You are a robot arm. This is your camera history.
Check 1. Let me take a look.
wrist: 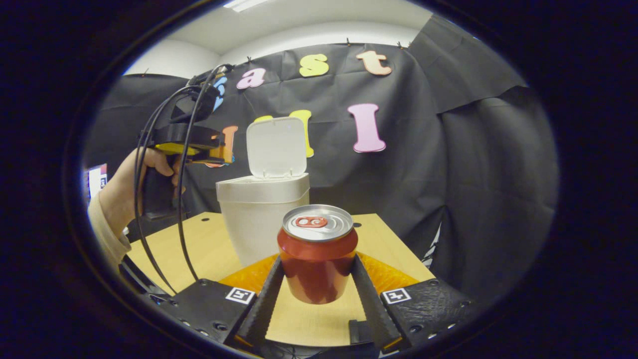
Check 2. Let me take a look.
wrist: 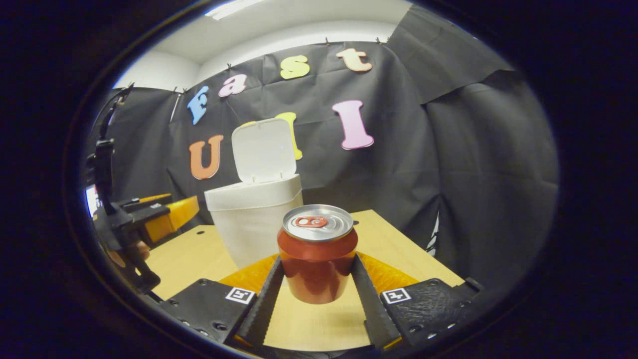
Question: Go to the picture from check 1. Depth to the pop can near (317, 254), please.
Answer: Approximately 3.7 inches

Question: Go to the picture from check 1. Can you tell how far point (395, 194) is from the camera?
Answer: Approximately 30.7 inches

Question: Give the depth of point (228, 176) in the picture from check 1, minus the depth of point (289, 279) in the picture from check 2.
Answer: 30.2 inches

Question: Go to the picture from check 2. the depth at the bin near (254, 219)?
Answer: Approximately 11.1 inches

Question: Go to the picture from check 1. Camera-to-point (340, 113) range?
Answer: Approximately 30.4 inches

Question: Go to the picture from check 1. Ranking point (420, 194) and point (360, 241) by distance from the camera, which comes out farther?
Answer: Point (420, 194)

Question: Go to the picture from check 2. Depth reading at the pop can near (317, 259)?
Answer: Approximately 3.7 inches

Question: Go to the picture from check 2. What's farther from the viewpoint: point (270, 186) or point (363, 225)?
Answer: Point (363, 225)

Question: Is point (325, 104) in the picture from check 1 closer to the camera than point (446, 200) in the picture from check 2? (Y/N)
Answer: N

